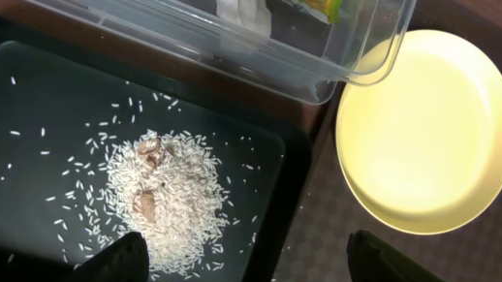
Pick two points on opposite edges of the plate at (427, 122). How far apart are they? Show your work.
Actual size: about 18.7 cm
Edge pixels: (358, 199), (499, 74)
Apparent size = sqrt((499 - 358)^2 + (199 - 74)^2) = 188 px
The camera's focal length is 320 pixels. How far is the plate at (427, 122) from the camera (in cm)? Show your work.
Depth = focal length * actual size / apparent size = 320 * 18.7 / 188 = 31.8 cm
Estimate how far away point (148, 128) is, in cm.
26.2
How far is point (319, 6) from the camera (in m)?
0.263
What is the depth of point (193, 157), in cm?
26.7
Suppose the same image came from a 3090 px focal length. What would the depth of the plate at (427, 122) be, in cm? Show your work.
Depth = focal length * actual size / apparent size = 3090 * 18.7 / 188 = 307.4 cm
